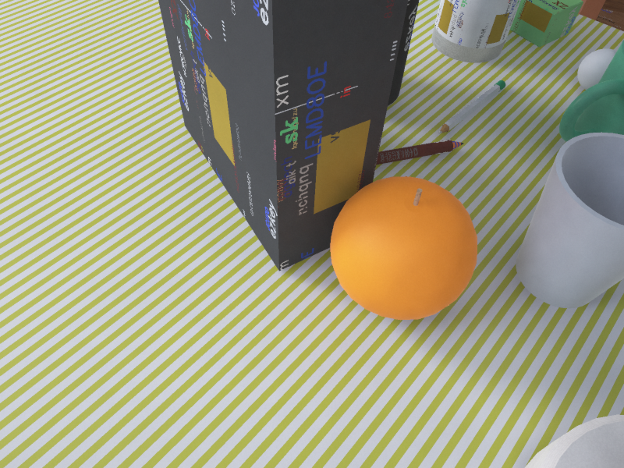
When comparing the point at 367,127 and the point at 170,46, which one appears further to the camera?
the point at 170,46

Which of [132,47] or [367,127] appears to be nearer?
[367,127]

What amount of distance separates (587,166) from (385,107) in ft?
0.424

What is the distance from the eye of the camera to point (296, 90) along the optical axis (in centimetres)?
20.9

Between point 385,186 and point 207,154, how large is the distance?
15.2 centimetres

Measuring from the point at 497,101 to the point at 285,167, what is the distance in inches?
10.49

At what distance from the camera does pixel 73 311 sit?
0.946ft

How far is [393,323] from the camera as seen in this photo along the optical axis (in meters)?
0.291

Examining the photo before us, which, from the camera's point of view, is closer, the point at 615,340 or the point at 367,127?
the point at 367,127

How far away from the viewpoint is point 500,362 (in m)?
0.279

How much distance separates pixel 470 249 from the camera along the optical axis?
0.828 feet

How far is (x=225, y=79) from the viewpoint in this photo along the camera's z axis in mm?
254

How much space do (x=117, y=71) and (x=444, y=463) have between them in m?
0.396

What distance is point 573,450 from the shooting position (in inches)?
8.56

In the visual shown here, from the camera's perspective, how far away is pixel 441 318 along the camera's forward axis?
295 millimetres

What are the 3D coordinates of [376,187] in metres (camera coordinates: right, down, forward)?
(0.034, -0.025, 0.264)

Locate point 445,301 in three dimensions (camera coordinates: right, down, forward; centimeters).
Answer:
(6.9, 3.5, 25.5)
